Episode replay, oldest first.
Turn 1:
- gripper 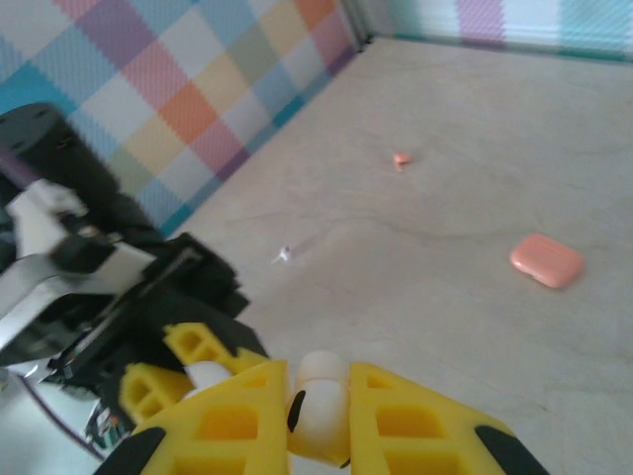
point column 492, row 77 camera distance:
59.8 cm
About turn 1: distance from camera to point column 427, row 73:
67.8 cm
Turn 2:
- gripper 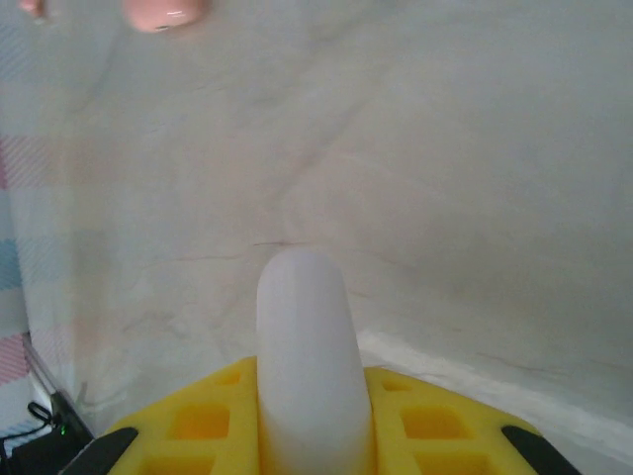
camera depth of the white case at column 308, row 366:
6.9 cm
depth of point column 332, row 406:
6.3 cm
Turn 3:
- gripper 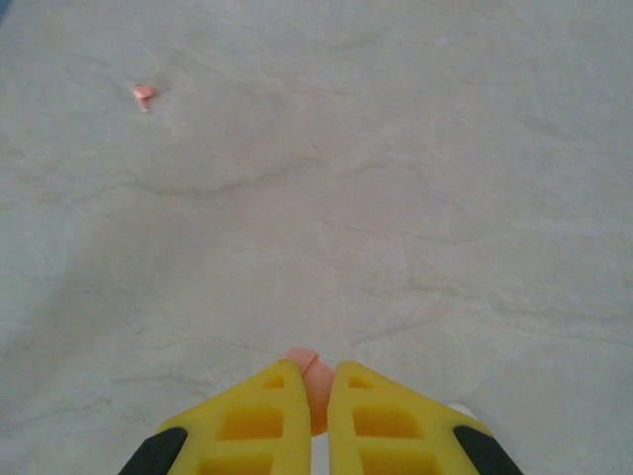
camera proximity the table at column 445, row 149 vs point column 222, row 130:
The table at column 445, row 149
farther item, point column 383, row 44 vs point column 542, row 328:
Point column 383, row 44
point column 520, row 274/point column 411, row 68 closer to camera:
Point column 520, row 274
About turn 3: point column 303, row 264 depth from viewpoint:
34.3 cm
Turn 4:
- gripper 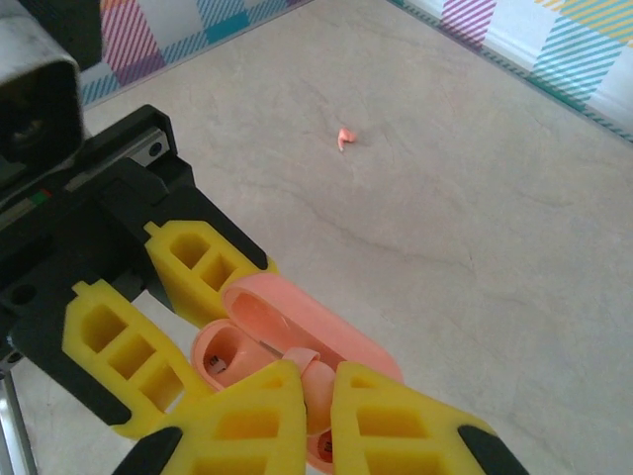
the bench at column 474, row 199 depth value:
44.3 cm
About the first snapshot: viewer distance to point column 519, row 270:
41.5 cm
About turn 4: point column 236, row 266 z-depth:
12.5 cm
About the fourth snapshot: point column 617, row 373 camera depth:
34.0 cm
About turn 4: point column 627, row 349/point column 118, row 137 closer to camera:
Point column 118, row 137
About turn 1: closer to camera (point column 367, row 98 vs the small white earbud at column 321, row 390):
The small white earbud at column 321, row 390
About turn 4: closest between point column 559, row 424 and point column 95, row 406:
Point column 95, row 406
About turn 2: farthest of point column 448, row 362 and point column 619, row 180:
Point column 448, row 362
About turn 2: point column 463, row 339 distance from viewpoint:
11.9 cm
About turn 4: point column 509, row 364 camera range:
35.1 cm
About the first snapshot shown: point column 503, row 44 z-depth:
64.2 cm
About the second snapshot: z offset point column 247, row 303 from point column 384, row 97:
7.1 cm
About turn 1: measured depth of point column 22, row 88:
58.4 cm
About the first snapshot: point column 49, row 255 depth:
15.4 cm
